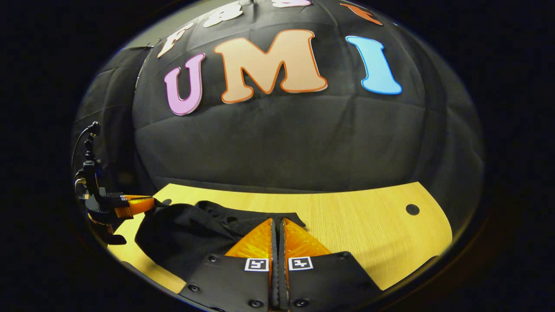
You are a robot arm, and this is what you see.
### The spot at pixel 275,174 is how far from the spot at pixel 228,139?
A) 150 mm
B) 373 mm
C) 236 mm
C)

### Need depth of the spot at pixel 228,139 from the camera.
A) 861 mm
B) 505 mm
B)

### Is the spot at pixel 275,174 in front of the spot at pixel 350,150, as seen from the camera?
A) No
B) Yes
A)

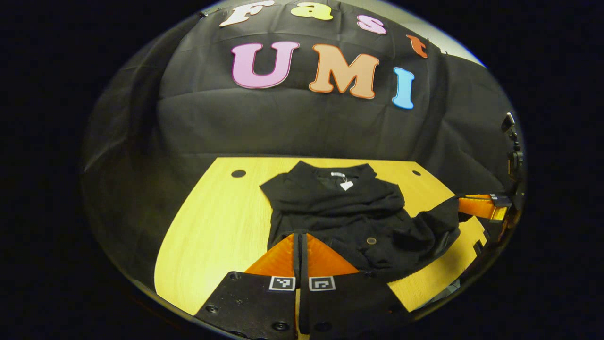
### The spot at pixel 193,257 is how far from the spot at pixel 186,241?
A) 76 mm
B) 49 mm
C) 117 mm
B)

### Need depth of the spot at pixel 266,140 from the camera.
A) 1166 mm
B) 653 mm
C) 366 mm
B)

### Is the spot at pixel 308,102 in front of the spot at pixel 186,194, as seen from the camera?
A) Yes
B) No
A)

